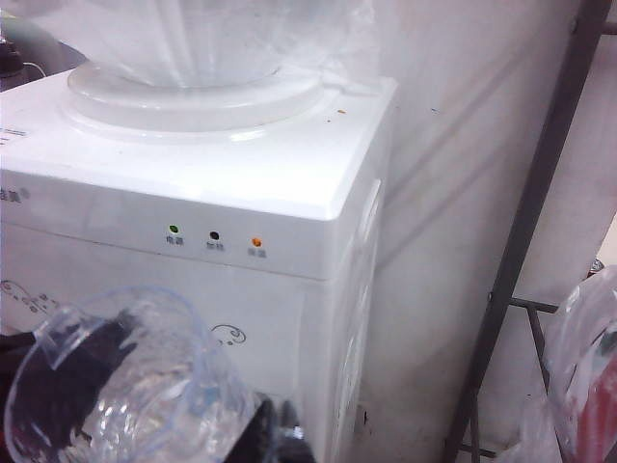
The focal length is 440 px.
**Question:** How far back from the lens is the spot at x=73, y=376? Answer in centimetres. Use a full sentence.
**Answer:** The camera is separated from the spot at x=73, y=376 by 20.9 centimetres.

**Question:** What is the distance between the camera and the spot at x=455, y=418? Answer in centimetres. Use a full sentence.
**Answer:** From the lens, the spot at x=455, y=418 is about 68.1 centimetres away.

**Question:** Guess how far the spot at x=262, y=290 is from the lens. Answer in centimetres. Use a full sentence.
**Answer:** The distance from the camera to the spot at x=262, y=290 is 25.0 centimetres.

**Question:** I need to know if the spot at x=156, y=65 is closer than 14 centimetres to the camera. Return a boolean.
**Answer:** False

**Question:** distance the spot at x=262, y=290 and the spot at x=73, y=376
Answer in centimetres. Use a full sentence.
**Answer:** A straight line from the spot at x=262, y=290 to the spot at x=73, y=376 would be 10.0 centimetres long.

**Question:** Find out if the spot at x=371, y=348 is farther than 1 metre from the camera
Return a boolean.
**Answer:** False

